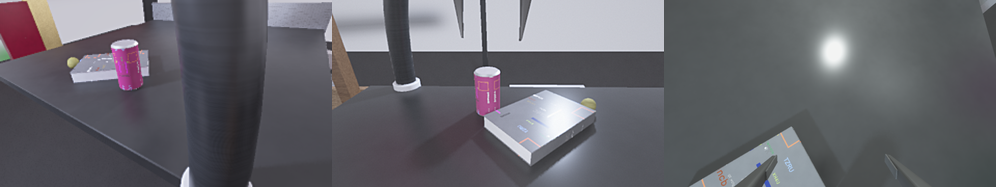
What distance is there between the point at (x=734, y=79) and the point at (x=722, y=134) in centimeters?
13.1
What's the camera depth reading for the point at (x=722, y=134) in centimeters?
34.2
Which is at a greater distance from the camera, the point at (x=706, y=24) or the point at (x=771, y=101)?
point at (x=706, y=24)
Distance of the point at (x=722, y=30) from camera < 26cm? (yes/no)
no
